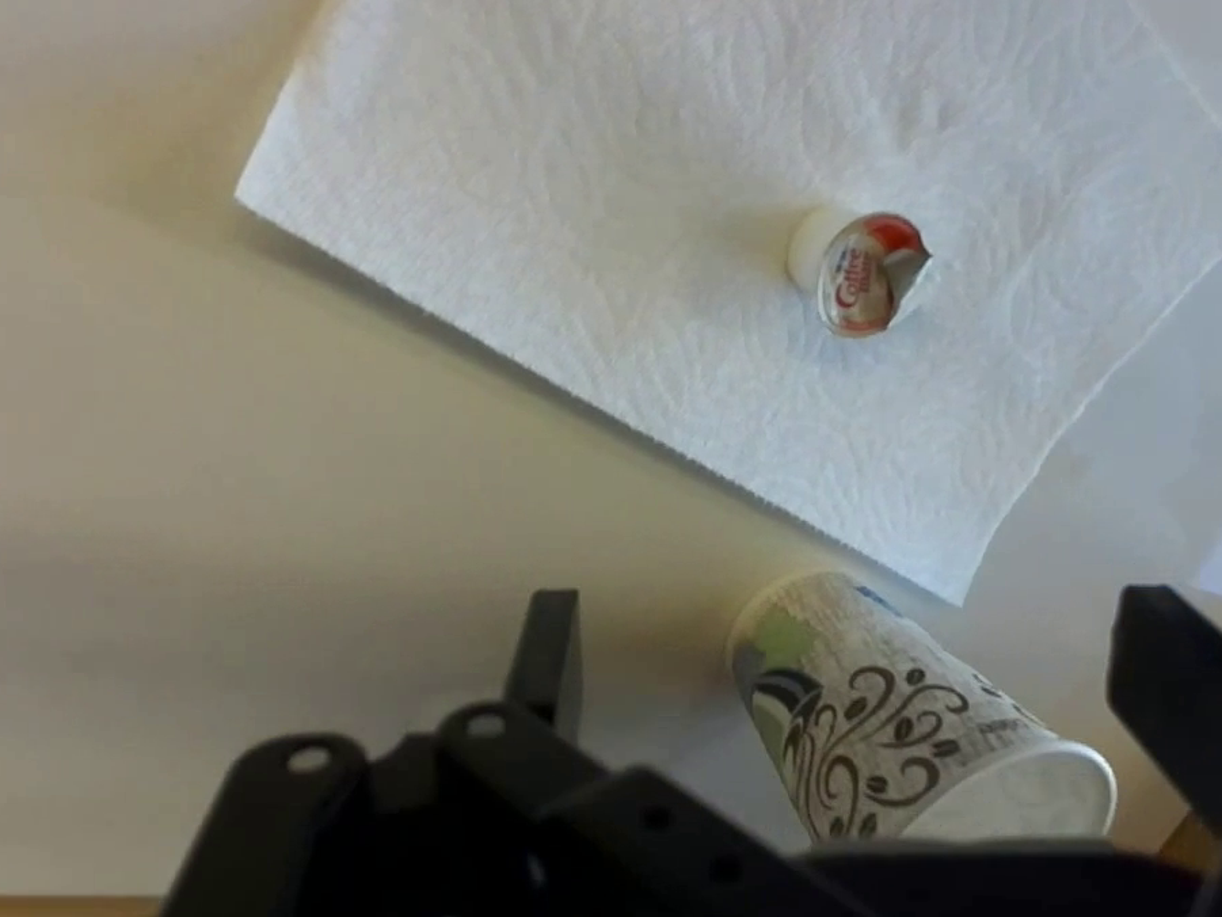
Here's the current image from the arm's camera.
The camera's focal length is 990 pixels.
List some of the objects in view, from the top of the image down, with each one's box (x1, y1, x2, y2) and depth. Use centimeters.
- small creamer cup: [787, 206, 932, 338], 27.1 cm
- patterned paper cup: [728, 572, 1116, 841], 28.8 cm

